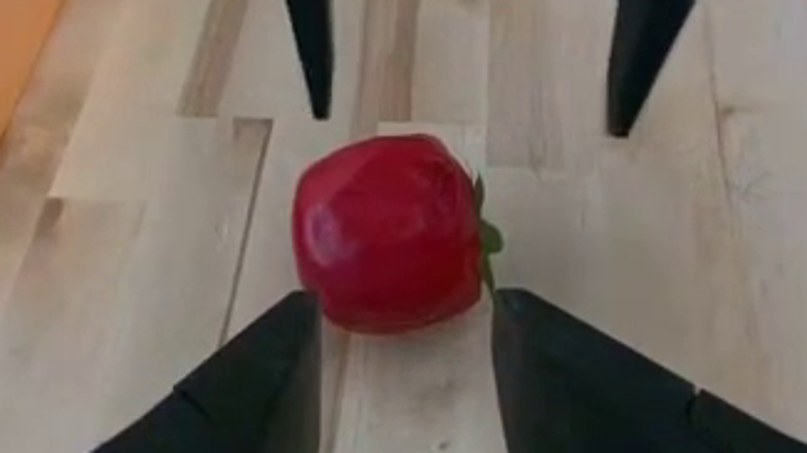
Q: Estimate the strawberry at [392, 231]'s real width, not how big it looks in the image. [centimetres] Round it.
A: about 6 centimetres
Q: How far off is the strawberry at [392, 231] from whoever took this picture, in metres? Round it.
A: about 0.23 metres
